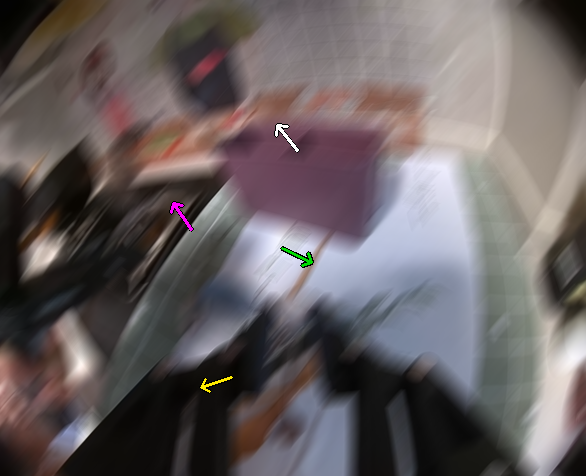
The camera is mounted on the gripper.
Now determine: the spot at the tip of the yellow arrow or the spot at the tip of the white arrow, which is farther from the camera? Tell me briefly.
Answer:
The spot at the tip of the white arrow is the more distant one.
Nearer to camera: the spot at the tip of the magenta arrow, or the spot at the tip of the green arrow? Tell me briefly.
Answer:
The spot at the tip of the green arrow, by the look of it.
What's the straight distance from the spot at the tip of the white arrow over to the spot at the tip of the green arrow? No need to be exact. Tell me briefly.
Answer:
I'd say 18 centimeters.
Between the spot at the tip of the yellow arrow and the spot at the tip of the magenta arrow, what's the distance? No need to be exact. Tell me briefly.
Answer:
Straight line: 40 centimeters.
